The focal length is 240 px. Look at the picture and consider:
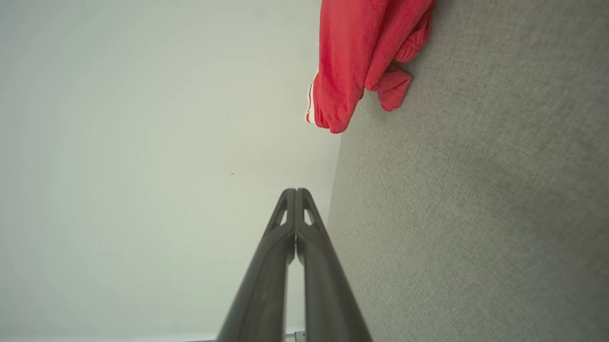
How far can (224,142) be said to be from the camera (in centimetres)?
54.2

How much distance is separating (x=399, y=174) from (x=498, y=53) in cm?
11.3

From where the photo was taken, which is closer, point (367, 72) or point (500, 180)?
point (500, 180)

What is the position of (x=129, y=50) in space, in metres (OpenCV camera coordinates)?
(-0.333, -0.233, 0.437)

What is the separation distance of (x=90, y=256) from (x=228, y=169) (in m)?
0.482

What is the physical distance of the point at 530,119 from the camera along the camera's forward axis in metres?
0.105

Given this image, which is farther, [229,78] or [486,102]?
[229,78]

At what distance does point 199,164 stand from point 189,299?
48.5 centimetres

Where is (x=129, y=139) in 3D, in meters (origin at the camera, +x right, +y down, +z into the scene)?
(-0.384, -0.068, 0.511)

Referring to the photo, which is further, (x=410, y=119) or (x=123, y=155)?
(x=123, y=155)

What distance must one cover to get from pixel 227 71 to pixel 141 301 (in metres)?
0.762

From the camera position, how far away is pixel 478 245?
5.25 inches

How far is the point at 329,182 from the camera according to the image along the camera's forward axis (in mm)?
617

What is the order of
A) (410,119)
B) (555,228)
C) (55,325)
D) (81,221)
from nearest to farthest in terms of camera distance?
(555,228) → (410,119) → (81,221) → (55,325)

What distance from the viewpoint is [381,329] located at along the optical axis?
0.244 m

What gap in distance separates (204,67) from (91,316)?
2.882 feet

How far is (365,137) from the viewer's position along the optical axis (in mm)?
286

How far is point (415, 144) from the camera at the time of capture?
19.0 centimetres

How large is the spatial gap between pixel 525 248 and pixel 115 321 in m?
1.070

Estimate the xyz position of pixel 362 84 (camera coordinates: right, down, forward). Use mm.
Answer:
(47, -67, 182)

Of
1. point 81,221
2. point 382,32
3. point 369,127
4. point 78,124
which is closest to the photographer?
point 382,32

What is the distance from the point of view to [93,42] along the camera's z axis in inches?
16.52

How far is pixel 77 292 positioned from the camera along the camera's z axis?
675 mm
